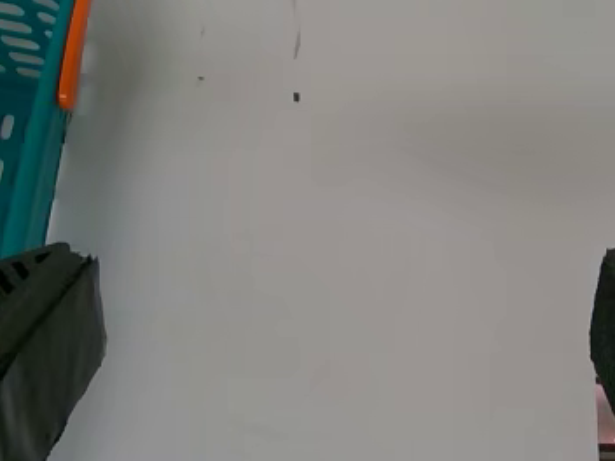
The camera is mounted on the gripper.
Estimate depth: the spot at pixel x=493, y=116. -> 16.9 in.
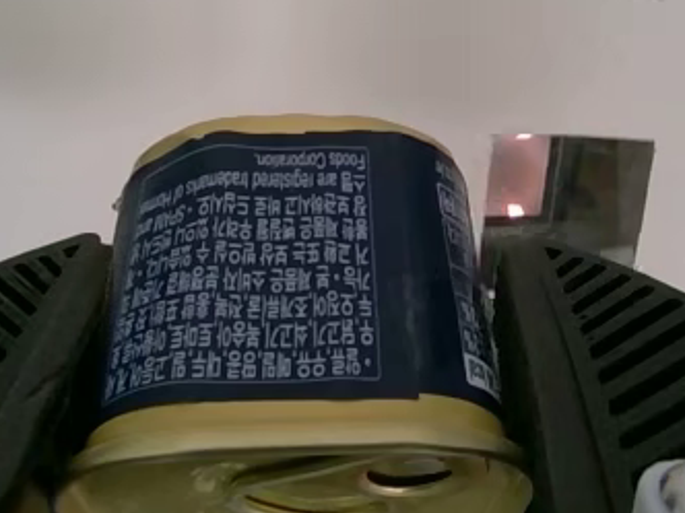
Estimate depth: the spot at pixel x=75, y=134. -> 9.6 in.
